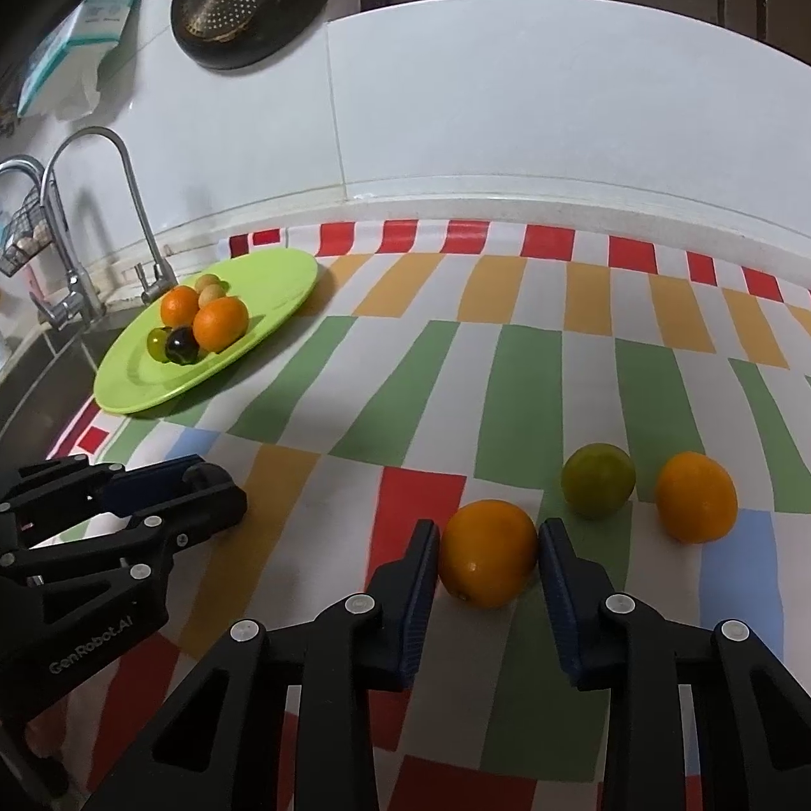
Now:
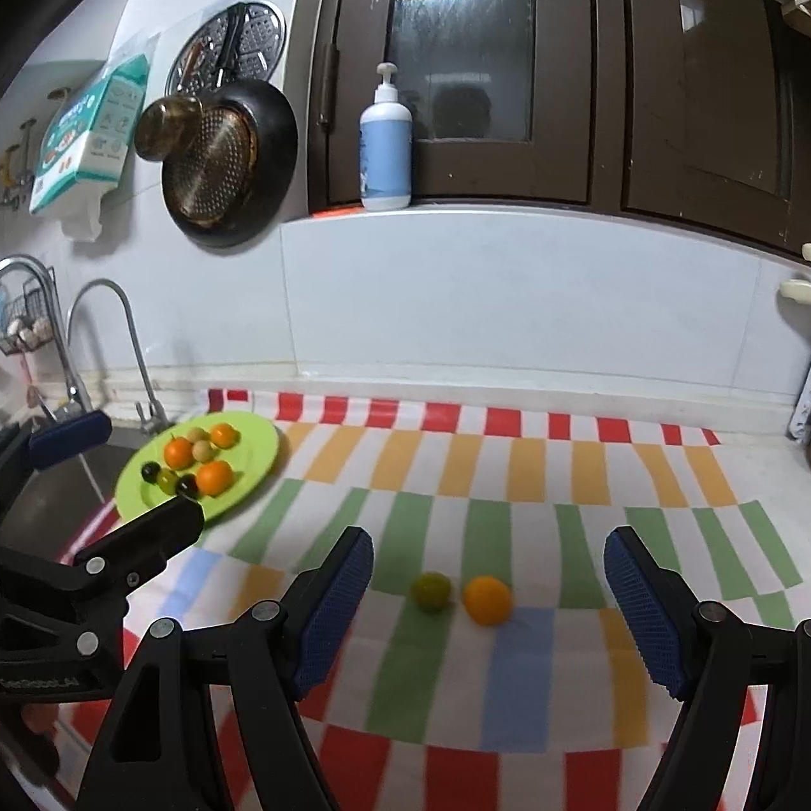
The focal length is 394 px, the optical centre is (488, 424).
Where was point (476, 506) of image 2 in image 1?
[626, 349]
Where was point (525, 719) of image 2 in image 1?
hidden
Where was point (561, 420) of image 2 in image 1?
[702, 261]
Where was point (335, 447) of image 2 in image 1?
[400, 276]
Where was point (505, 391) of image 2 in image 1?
[632, 216]
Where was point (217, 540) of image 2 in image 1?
[214, 413]
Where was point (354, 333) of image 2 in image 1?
[427, 138]
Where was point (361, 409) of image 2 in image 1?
[435, 232]
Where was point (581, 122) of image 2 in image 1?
out of view
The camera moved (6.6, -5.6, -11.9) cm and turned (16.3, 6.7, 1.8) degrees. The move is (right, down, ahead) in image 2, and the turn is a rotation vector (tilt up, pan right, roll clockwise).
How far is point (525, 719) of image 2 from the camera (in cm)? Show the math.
In image 1: hidden, so can't triangulate
Depth ≈ 18.7 cm
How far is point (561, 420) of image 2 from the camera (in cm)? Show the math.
In image 1: (702, 261)
Lens distortion: too large to triangulate
Depth ≈ 46.9 cm
